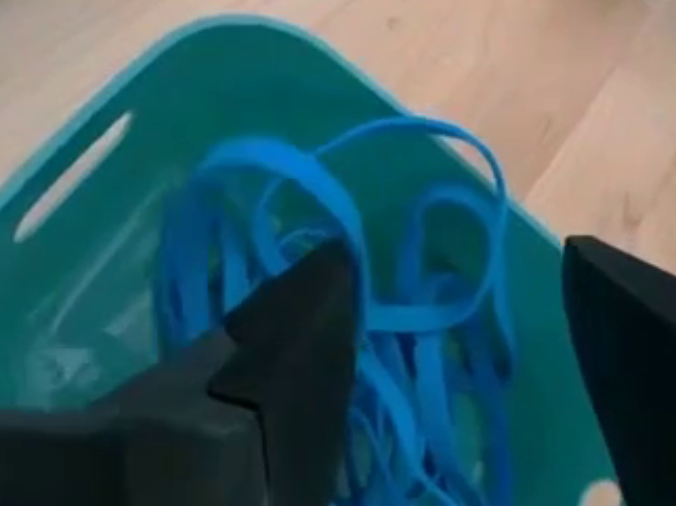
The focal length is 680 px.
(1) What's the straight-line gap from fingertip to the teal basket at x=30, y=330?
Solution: Close to 104 millimetres.
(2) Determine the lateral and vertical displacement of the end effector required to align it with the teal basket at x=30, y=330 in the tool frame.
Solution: Move 93 millimetres to the left and 33 millimetres down.
